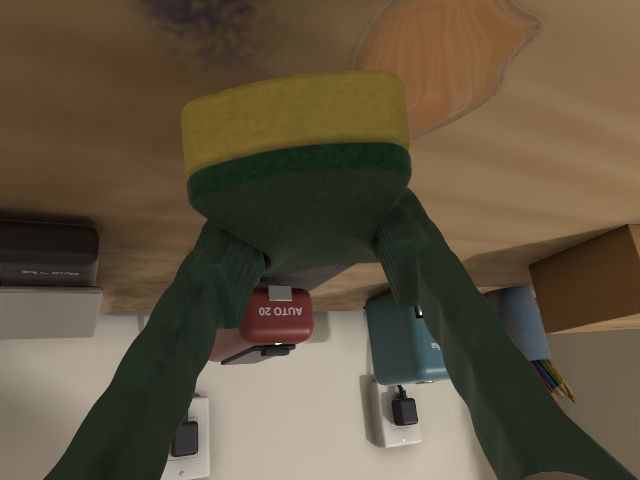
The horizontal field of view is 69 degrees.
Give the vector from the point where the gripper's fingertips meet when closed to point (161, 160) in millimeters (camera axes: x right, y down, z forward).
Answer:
(-81, -38, 68)

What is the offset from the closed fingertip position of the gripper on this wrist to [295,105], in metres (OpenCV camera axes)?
(-0.004, -0.033, -0.049)

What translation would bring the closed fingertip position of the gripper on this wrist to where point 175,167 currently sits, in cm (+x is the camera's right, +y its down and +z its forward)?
(-7.6, -3.6, 7.6)

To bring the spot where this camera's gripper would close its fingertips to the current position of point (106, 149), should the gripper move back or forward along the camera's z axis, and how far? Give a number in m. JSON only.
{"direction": "forward", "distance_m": 0.054}

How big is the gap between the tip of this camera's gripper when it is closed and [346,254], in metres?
0.024

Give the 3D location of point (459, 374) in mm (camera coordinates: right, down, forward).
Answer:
(32, 31, 107)

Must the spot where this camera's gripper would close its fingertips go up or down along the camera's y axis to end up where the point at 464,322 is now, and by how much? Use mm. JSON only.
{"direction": "down", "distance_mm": 22}

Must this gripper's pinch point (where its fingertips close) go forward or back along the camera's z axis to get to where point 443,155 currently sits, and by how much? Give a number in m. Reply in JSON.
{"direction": "forward", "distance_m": 0.093}

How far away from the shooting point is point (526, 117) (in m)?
0.240

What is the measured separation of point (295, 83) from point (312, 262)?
90 mm

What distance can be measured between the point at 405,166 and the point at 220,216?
0.182ft

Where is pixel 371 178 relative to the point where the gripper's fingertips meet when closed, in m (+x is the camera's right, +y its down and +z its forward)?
(0.016, -0.013, -0.051)

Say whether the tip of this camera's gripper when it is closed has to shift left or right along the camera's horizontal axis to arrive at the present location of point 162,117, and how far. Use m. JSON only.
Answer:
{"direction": "left", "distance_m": 0.069}

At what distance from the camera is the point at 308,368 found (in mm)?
667

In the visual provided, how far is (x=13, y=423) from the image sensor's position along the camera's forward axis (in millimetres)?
499

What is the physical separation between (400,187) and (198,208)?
0.057 meters

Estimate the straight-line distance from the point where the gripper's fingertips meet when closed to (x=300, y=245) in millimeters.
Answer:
8

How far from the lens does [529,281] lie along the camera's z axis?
62.9 cm

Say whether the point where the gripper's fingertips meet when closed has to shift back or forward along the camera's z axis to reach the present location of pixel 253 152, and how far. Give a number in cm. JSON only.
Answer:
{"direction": "back", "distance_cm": 5.1}

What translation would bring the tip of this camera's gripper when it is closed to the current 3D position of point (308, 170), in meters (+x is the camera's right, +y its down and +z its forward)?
(-0.001, -0.015, -0.055)
